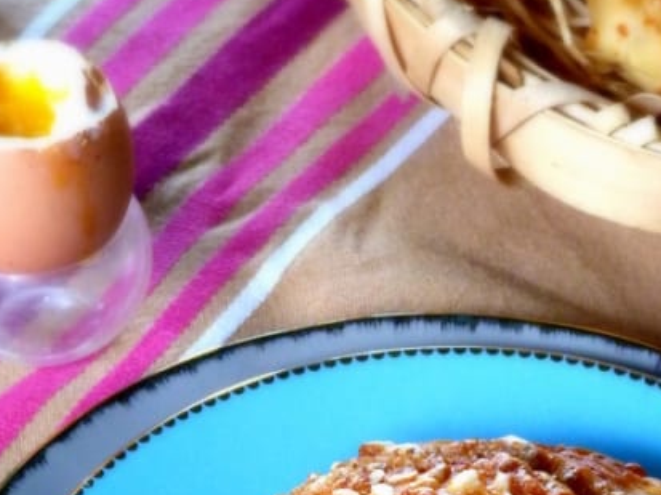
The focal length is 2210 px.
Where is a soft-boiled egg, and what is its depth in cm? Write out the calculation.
Location: (26, 157)
Endpoints: (23, 40), (31, 273)
Span in the image = √((31 − 23)² + (273 − 40)²) = 233 px
Actual span ≈ 5.0 cm
Depth = focal length × actual span / span in the image = 2210 × 5.0 / 233 = 47.4 cm
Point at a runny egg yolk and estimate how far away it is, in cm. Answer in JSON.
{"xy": [7, 103], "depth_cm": 47.6}
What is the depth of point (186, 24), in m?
0.556
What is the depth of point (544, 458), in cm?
40.0
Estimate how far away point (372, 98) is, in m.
0.533
